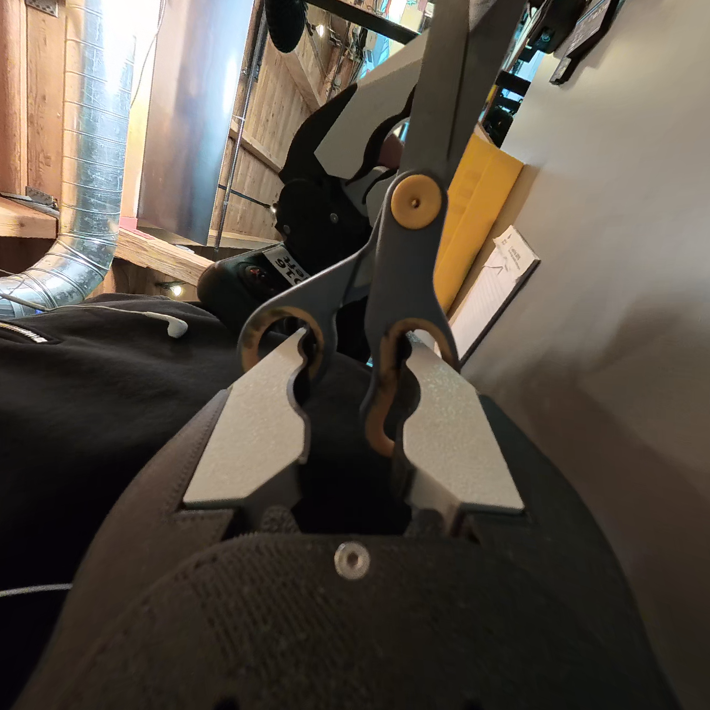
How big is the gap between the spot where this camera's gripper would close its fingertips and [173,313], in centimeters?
23.3

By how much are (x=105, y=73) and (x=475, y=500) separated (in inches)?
90.39

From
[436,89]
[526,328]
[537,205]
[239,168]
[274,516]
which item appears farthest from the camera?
[239,168]

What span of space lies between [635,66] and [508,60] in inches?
127.87

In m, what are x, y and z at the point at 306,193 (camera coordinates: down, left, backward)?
(-0.099, 0.029, -0.182)

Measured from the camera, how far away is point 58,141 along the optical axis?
1.868m

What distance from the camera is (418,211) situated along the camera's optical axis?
101mm

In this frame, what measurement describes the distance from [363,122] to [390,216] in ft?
0.259

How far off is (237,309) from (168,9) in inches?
112.07

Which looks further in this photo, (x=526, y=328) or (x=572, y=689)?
(x=526, y=328)

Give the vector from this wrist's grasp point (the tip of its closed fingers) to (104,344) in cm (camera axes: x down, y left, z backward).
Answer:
(0.6, 20.6, -9.3)

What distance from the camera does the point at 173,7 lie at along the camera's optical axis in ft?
5.882

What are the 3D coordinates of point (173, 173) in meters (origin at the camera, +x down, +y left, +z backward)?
(-1.259, 1.262, -2.068)

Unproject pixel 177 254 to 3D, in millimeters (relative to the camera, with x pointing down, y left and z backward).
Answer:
(-682, 1202, -2015)

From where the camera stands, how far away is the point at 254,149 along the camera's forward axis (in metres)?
3.935

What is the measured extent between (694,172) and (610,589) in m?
0.220

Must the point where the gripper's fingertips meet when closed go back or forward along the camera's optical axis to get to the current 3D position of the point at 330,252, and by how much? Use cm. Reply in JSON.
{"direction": "forward", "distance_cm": 4.7}

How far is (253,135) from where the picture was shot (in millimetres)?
4093

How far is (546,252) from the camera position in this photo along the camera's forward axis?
0.274 metres

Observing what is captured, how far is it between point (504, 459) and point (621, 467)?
0.107 m

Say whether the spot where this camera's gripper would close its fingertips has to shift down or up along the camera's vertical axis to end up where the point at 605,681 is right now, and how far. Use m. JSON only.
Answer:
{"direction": "down", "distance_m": 0.057}

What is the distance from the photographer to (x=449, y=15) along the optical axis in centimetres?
8.9

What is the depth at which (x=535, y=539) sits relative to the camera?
5.7 cm

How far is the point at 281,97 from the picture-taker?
4.410 meters

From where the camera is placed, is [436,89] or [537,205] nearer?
[436,89]

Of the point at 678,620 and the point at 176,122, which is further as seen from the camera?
the point at 176,122

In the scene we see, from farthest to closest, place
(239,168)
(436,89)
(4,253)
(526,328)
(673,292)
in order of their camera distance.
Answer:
1. (239,168)
2. (4,253)
3. (526,328)
4. (673,292)
5. (436,89)
